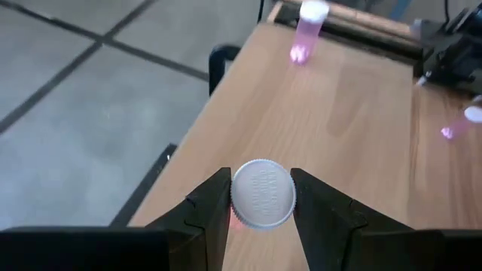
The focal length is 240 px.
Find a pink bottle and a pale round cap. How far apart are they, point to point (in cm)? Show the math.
Pink bottle: at (310, 15), depth ≈ 22.8 cm
Pale round cap: at (263, 192), depth ≈ 8.9 cm
Gap in the image plane ≈ 14.6 cm
Depth gap = 22.8 − 8.9 = 13.9 cm
Distance = √(gap in the image plane² + depth gap²) = √(14.6² + 13.9²) = 20.2 cm
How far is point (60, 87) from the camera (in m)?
1.44
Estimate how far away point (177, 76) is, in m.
1.55
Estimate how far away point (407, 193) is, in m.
0.20
